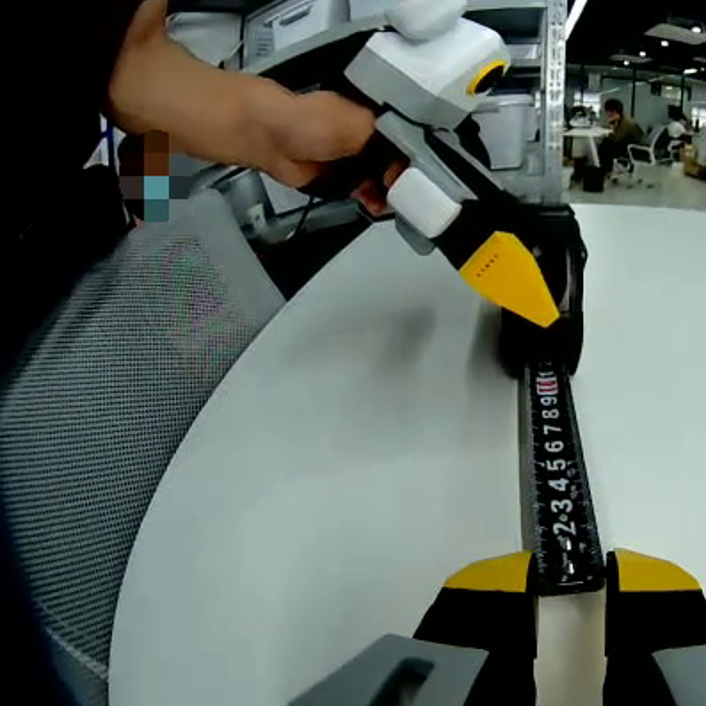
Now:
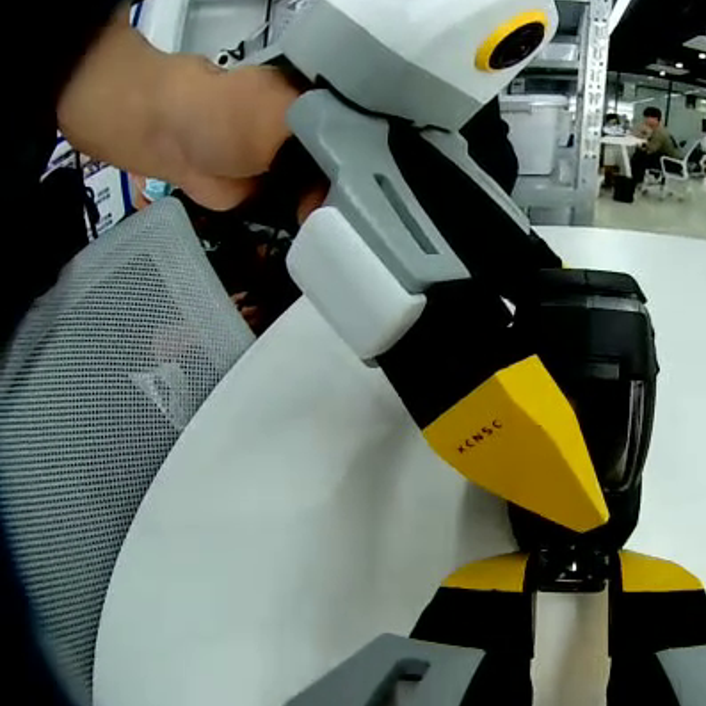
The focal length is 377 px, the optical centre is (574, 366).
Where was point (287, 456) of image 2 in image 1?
[334, 361]
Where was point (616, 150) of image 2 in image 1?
[583, 142]
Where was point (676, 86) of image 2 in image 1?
[640, 74]
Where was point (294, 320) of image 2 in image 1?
[321, 282]
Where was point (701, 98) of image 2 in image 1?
[666, 85]
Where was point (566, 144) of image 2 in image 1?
[533, 139]
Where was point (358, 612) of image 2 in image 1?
[397, 435]
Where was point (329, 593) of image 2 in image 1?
[375, 428]
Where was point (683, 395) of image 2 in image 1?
[625, 301]
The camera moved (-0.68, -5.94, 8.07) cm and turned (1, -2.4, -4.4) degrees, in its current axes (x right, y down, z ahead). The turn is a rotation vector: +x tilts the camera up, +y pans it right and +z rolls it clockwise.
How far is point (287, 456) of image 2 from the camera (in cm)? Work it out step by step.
Match in image 1: (334, 361)
Lens distortion: too large to triangulate
Estimated depth ≈ 15.3 cm
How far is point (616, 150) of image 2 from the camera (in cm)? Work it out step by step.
Match in image 1: (583, 142)
Lens distortion: too large to triangulate
Estimated depth ≈ 386.1 cm
